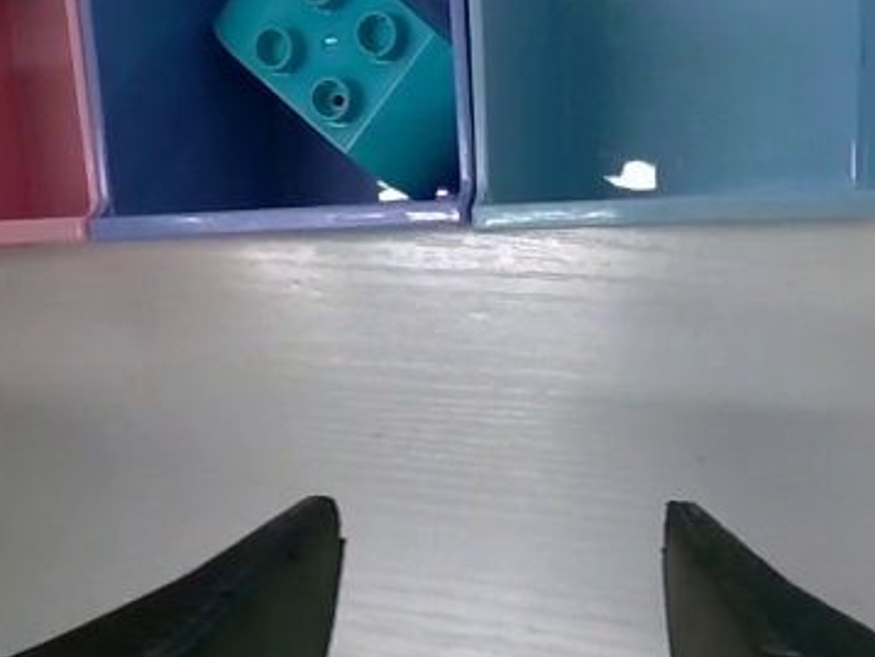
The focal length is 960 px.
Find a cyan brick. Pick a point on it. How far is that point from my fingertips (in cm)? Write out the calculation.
Where the fingertips would meet: at (496, 524), depth ≈ 14.9 cm
Cyan brick: at (338, 37), depth ≈ 19.7 cm
Forward = object depth - fingertip depth = 19.7 - 14.9 = 4.8 cm
Right of the fingertips ≈ -3.5 cm
Down from the fingertips ≈ -9.4 cm
Distance = √(forward² + right² + down²) = √(4.8² + (-3.5)² + (-9.4)²) = 11.1 cm
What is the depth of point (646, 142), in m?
0.225
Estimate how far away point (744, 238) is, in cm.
22.5
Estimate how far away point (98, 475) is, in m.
0.275
